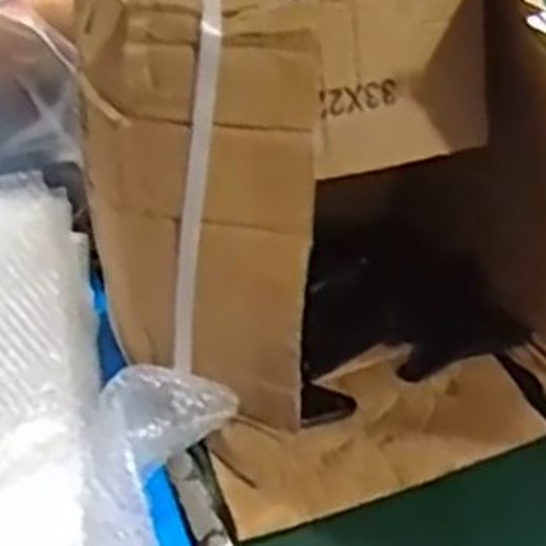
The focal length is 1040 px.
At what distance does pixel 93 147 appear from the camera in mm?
636

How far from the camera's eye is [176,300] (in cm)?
64.6

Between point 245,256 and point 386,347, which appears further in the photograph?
point 386,347

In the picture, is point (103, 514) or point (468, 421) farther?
point (468, 421)

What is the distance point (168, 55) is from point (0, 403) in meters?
0.233

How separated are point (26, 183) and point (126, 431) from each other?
0.185 m

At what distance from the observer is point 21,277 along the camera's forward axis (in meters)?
0.677

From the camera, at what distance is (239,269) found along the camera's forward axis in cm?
63.1

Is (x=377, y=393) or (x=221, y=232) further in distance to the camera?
(x=377, y=393)

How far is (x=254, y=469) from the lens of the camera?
0.668 meters

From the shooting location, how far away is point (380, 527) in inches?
25.50

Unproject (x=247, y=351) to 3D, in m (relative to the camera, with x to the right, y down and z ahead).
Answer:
(-0.016, 0.048, 0.649)

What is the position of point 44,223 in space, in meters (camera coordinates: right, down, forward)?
(-0.150, -0.033, 0.689)

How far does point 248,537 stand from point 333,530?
2.03 inches

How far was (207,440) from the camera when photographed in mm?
677

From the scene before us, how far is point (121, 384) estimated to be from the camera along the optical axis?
63.6 cm

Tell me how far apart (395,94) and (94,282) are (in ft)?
0.932

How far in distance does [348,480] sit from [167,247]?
0.190 metres

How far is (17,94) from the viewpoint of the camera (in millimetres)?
773

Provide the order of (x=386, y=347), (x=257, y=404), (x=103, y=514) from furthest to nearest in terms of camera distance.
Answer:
(x=386, y=347)
(x=257, y=404)
(x=103, y=514)

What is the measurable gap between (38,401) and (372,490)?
215 mm

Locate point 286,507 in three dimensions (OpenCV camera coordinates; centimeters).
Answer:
(0.9, 14.4, 65.6)

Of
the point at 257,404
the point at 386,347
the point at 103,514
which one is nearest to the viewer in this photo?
the point at 103,514
